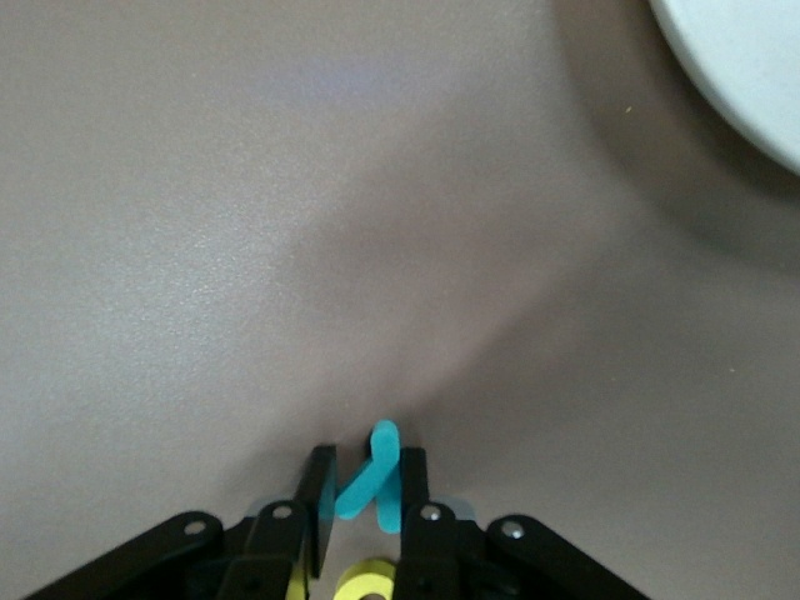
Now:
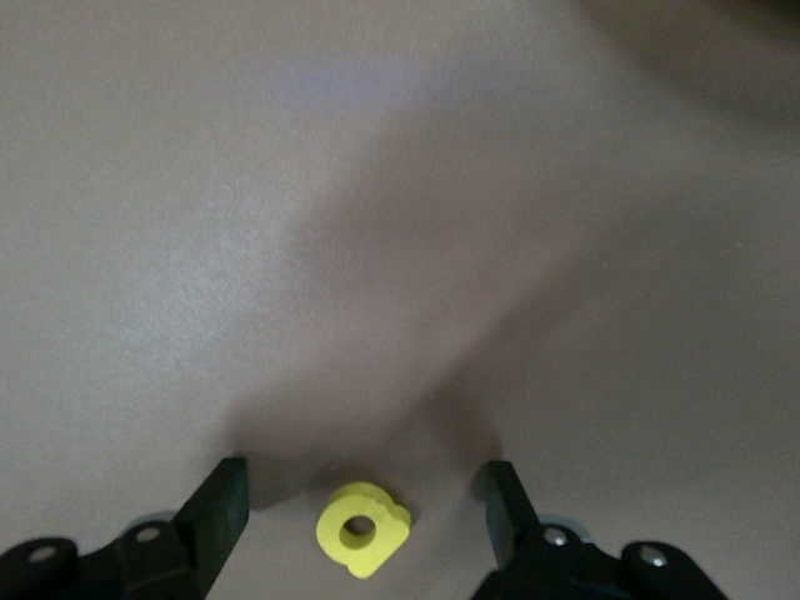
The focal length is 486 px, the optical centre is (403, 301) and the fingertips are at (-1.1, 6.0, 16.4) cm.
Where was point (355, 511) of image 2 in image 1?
[370, 589]
